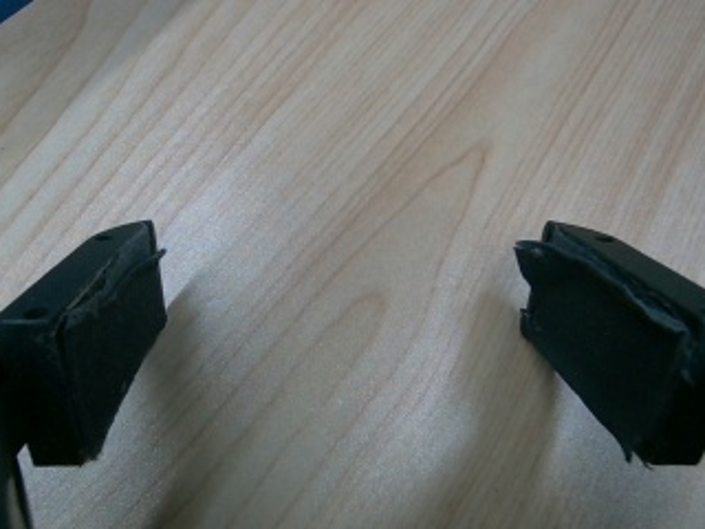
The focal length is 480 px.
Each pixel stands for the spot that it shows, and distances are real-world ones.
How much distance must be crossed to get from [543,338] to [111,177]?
0.339ft

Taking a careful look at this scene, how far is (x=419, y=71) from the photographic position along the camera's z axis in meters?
0.133

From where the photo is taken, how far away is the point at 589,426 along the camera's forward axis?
0.098m

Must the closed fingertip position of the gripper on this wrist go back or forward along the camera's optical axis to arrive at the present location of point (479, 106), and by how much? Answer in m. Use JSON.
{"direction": "forward", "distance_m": 0.022}

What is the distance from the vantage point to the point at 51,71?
124 millimetres

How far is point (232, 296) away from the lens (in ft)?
0.336

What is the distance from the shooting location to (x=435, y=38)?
0.454 ft

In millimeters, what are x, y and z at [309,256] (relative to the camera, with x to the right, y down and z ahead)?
(-10, -2, 108)

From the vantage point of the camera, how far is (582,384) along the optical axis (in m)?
0.077

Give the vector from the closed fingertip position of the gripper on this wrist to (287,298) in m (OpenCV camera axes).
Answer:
(-0.010, 0.012, -0.004)

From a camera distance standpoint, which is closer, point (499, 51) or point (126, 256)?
point (126, 256)

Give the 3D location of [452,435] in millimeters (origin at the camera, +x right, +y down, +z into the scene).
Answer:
(19, 33, 95)

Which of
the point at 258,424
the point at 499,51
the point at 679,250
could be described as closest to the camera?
the point at 258,424

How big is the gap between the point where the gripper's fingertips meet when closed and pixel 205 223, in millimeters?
30

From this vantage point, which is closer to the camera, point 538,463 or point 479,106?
point 538,463

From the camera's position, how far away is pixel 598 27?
14.5cm

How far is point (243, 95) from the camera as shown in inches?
4.92

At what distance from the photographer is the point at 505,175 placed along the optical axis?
0.397 ft

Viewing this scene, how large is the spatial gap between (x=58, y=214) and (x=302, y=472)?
0.264 ft

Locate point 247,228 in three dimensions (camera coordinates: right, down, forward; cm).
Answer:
(-2.4, -0.8, 11.0)

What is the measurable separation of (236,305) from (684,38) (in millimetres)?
147

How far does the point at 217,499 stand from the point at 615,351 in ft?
0.233

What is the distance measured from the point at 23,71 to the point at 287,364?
0.358ft

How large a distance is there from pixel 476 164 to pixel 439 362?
0.169ft

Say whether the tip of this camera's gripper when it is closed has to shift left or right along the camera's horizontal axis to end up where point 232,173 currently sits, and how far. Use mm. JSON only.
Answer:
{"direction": "left", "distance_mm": 25}

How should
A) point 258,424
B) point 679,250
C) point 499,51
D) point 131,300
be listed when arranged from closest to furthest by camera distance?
point 131,300 → point 258,424 → point 679,250 → point 499,51

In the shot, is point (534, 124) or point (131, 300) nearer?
point (131, 300)
